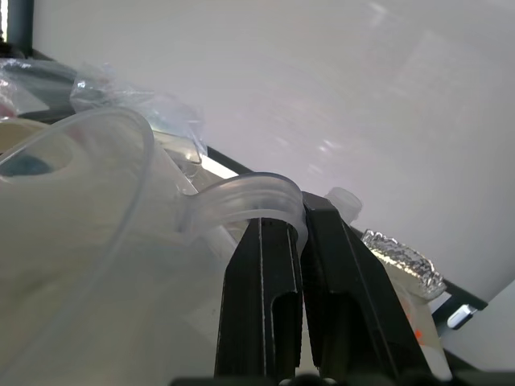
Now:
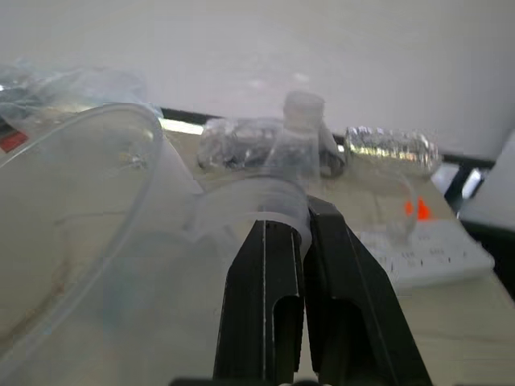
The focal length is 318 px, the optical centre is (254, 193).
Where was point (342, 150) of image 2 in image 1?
hidden
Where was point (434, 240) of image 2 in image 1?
hidden
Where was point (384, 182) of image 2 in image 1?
hidden
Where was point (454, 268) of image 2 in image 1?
out of view
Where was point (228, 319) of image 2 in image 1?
on the gripper
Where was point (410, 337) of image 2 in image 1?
on the gripper
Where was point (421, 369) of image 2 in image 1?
on the gripper
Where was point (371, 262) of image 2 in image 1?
on the gripper
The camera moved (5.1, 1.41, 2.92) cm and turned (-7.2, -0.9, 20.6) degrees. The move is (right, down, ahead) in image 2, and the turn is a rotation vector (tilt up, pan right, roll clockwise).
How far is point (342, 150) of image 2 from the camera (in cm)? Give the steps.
Match in image 1: hidden, so can't triangulate
Depth by eye ≈ 53.5 cm
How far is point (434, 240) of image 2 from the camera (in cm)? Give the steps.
Match in image 1: hidden, so can't triangulate
Depth by eye ≈ 40.0 cm
